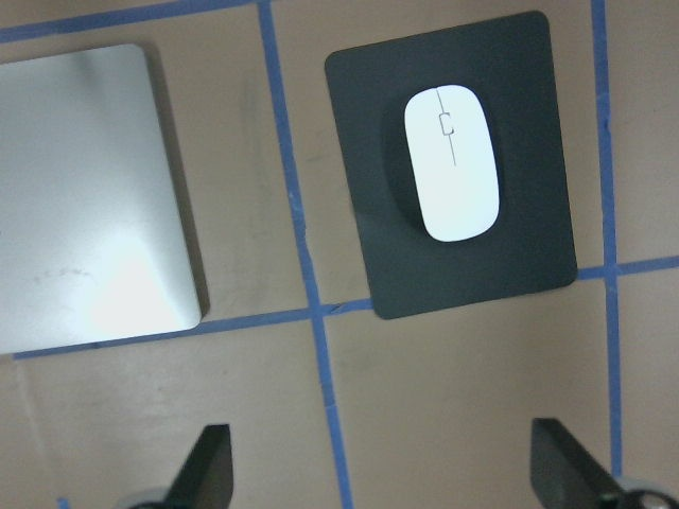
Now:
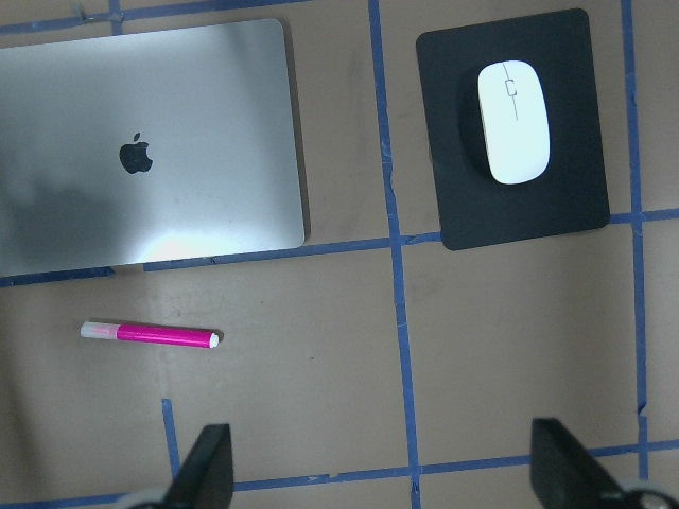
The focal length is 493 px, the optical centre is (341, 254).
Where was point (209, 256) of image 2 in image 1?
[89, 342]
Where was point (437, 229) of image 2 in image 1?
[366, 295]
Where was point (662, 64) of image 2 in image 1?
[644, 78]
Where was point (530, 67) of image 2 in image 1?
[472, 93]
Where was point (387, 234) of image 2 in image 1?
[306, 304]
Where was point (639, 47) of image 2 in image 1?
[614, 57]
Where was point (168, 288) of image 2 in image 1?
[46, 378]
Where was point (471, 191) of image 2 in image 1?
[405, 249]
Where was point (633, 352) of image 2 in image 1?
[606, 425]
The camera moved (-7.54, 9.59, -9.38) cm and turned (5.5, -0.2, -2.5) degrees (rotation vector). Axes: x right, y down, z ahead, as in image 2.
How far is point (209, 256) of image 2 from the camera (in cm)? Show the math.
Same point in image 1: (89, 342)
Lens distortion: small
Without the rotation = (89, 342) rotated by (-5.5, 0.2, 2.5) degrees = (81, 380)
Parallax in x = 81 - 209 = -128 px
Pixels from centre = 81 - 341 = -260 px
Depth = (focal length * move right - pixels from centre * move ahead) / parallax = (493 * (-7.54) - (-260) * (-9.38)) / (-128) = (-3717.22 - 2438.8) / (-128) = -6156.02 / (-128) = 48.1 cm
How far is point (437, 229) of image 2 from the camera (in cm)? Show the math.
Same point in image 1: (366, 295)
Lens distortion: small
Without the rotation = (366, 295) rotated by (-5.5, 0.2, 2.5) degrees = (365, 344)
Parallax in y = 344 - 229 = 115 px
Pixels from centre = 344 - 254 = 90 px
Depth = (focal length * move down - pixels from centre * move ahead) / parallax = (493 * 9.59 - 90 * (-9.38)) / 115 = (4727.87 - (-844.2)) / 115 = 5572.07 / 115 = 48.5 cm
